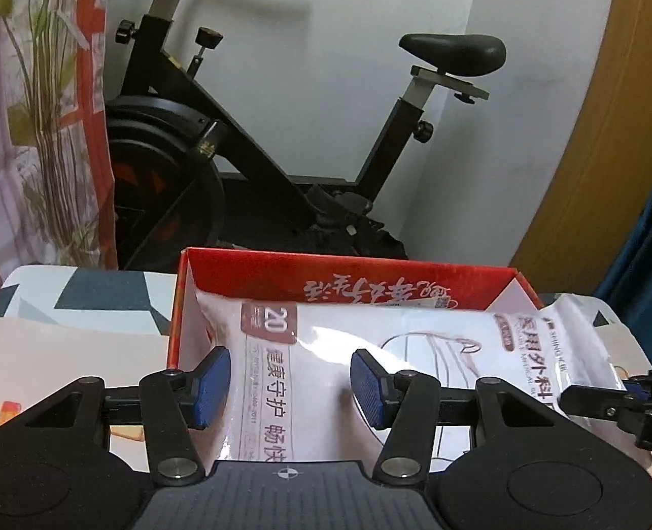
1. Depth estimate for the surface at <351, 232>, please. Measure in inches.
28.4 in
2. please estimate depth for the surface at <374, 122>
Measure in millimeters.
1057 mm
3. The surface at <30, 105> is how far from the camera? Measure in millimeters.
319 mm
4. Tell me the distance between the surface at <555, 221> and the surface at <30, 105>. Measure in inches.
34.4 in
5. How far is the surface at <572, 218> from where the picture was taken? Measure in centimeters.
64.0 cm
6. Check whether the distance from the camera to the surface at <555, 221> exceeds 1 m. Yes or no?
No
